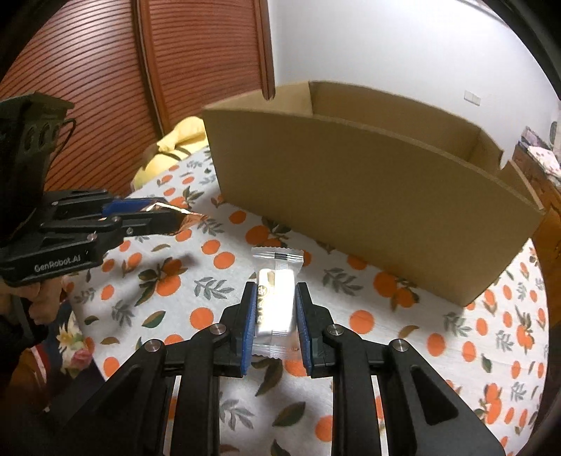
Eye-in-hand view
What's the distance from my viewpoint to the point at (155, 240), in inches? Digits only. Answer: 9.1
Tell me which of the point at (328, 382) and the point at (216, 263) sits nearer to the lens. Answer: point at (328, 382)
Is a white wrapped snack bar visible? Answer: Yes
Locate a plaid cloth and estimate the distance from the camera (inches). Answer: No plaid cloth visible
